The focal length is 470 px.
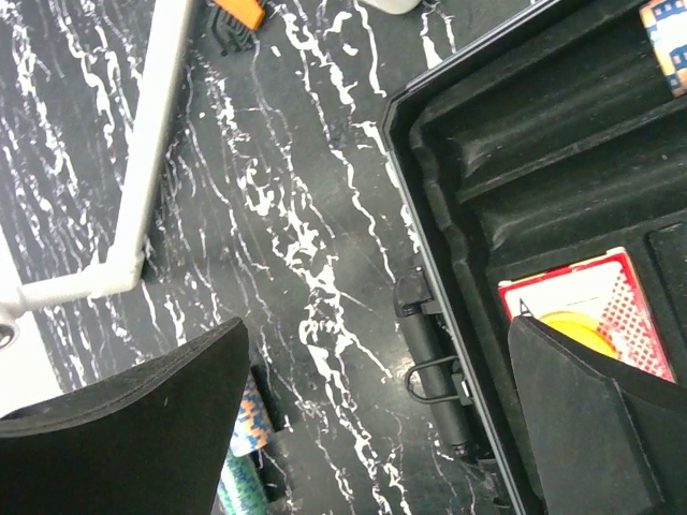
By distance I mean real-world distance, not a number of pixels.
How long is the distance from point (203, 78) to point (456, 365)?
31.3 centimetres

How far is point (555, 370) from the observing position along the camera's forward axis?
0.336ft

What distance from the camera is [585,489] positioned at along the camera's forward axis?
88mm

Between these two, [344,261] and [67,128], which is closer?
[344,261]

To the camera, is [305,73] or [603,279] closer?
[603,279]

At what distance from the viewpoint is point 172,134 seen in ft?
1.465

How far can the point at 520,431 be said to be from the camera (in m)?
0.234

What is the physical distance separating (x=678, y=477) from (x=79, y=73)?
24.42 inches

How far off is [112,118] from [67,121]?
0.337 feet

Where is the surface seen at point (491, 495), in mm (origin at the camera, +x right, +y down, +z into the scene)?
(100, 160, 302)

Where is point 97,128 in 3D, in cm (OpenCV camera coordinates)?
(-26.6, -14.0, 53.0)

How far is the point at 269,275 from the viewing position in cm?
39.8

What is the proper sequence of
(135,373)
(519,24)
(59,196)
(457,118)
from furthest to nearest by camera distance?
1. (59,196)
2. (457,118)
3. (519,24)
4. (135,373)

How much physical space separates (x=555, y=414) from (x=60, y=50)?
63.3 centimetres

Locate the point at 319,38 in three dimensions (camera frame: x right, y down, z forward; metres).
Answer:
(-0.016, -0.150, 0.321)

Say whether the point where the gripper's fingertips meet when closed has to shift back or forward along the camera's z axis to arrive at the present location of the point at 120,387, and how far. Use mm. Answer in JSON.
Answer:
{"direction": "back", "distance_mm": 58}

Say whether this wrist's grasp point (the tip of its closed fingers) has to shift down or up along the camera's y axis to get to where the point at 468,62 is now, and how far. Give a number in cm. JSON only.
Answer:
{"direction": "up", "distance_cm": 11.2}

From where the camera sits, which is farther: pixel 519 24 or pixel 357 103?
pixel 357 103

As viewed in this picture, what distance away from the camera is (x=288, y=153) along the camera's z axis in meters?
0.360

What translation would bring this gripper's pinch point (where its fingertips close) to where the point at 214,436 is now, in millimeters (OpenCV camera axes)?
(-44, 24, -31)

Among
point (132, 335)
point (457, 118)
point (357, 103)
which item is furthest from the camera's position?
point (132, 335)

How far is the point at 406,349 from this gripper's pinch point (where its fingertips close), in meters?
0.183

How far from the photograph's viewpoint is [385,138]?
0.244 metres

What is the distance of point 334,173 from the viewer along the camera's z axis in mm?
335

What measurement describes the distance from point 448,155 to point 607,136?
0.083 m

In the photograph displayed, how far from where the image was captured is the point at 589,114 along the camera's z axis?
0.706ft

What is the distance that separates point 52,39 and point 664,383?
66.8 centimetres
